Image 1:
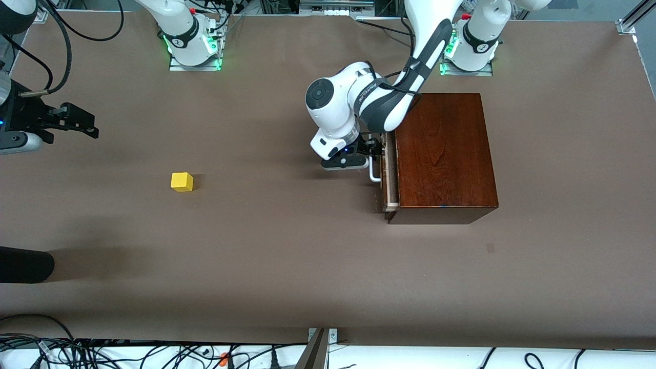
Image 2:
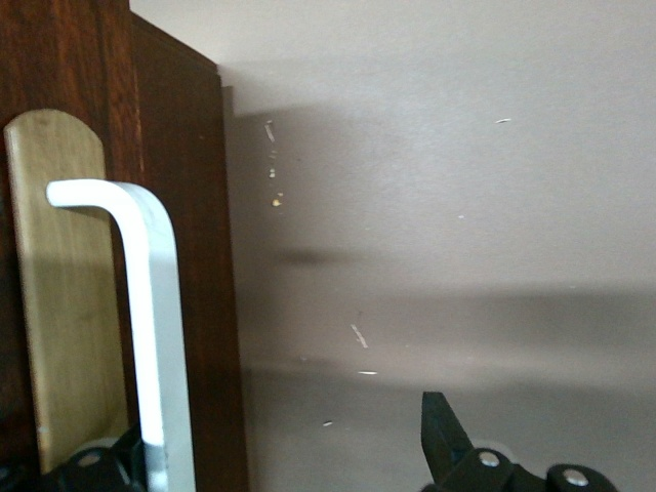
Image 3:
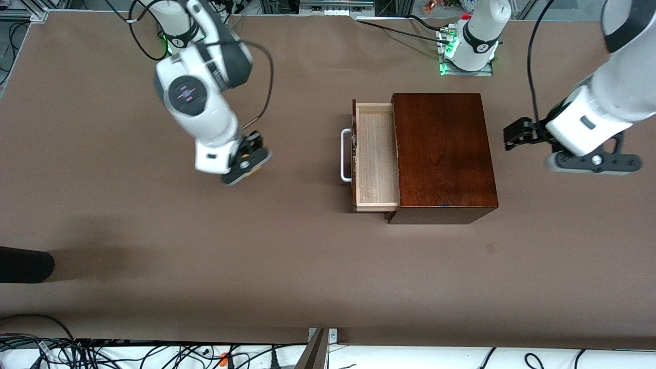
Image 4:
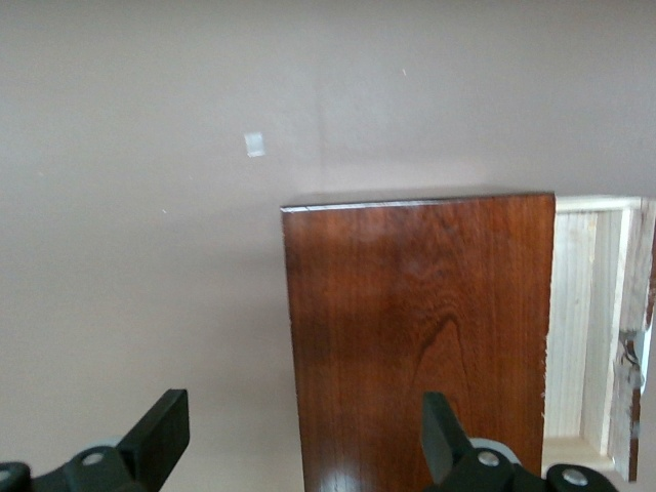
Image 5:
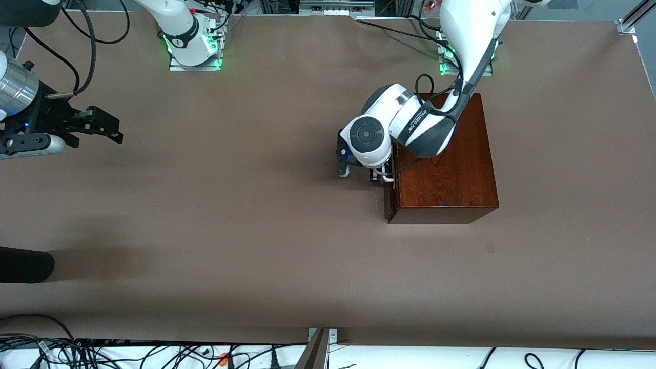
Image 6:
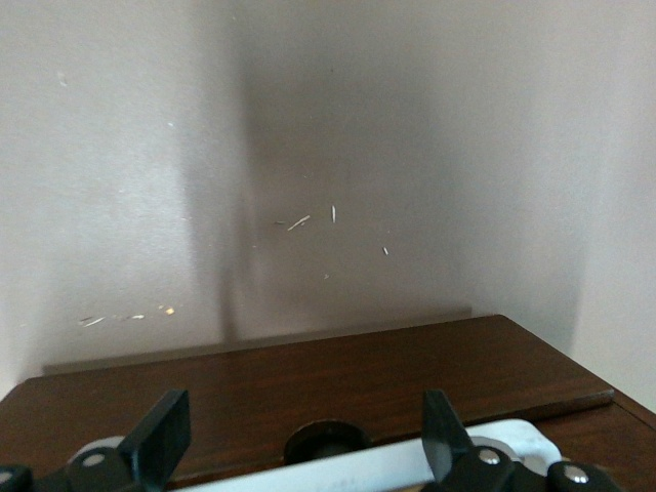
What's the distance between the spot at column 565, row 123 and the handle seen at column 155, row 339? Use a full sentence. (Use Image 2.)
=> The vector from the spot at column 565, row 123 to the handle seen at column 155, row 339 has a length of 21 cm.
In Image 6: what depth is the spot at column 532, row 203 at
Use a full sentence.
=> From the lens, the spot at column 532, row 203 is about 30 cm away.
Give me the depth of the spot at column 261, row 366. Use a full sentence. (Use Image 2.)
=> Looking through the camera, the spot at column 261, row 366 is about 27 cm away.
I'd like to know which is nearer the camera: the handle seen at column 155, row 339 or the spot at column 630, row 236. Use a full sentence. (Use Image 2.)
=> Between the handle seen at column 155, row 339 and the spot at column 630, row 236, the one closer to the camera is the handle seen at column 155, row 339.
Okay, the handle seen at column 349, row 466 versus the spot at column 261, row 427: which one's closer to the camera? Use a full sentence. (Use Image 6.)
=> Of the handle seen at column 349, row 466 and the spot at column 261, row 427, the lower depth value goes to the handle seen at column 349, row 466.
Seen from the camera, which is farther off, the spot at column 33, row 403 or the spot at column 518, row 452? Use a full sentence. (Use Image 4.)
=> Of the spot at column 33, row 403 and the spot at column 518, row 452, the one with the larger depth is the spot at column 33, row 403.
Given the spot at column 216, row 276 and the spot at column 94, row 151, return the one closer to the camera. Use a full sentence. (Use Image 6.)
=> Of the spot at column 216, row 276 and the spot at column 94, row 151, the camera is closer to the spot at column 94, row 151.
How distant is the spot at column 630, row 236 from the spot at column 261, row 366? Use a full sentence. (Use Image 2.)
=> The Euclidean distance from the spot at column 261, row 366 to the spot at column 630, row 236 measures 23 cm.
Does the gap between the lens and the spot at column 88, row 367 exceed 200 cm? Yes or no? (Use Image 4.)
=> no
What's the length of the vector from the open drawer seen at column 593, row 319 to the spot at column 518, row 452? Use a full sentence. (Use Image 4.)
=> In the real scene, the open drawer seen at column 593, row 319 and the spot at column 518, row 452 are separated by 18 cm, point to point.
